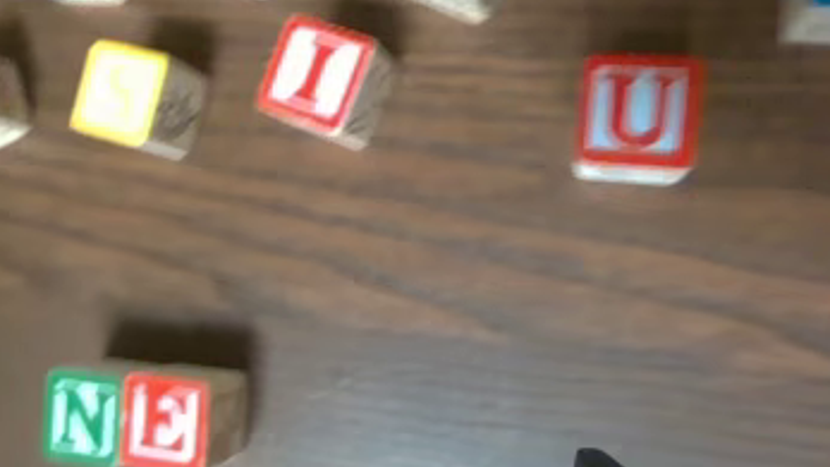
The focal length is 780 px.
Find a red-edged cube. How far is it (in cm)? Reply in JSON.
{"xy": [644, 92], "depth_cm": 20.7}
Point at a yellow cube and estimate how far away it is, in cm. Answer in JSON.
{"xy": [139, 108], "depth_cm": 25.4}
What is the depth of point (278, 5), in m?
0.274
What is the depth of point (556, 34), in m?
0.244
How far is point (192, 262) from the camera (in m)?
0.279
